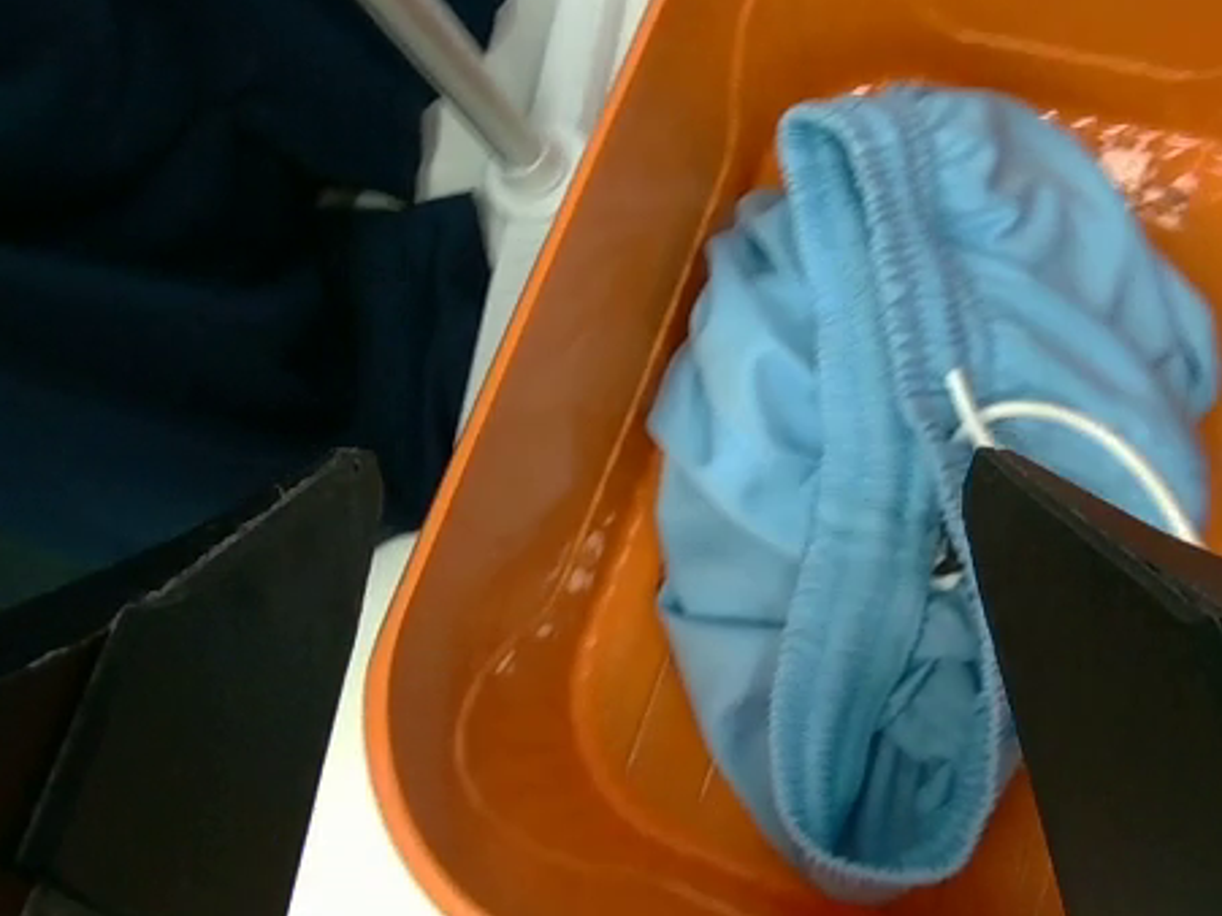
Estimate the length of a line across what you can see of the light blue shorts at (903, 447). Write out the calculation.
Real size ≈ 26.9 cm
Edges: (703, 732), (1102, 168)
Size in the image = √((1102 - 703)² + (732 - 168)²) = 691 px
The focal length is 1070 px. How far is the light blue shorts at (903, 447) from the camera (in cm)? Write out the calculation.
Depth = focal length × real size / size in the image = 1070 × 26.9 / 691 = 41.7 cm
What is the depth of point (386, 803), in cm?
29.7
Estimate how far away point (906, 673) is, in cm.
39.4
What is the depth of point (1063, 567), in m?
0.113
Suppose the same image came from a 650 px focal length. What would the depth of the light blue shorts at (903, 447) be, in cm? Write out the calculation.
Depth = focal length × real size / size in the image = 650 × 26.9 / 691 = 25.3 cm
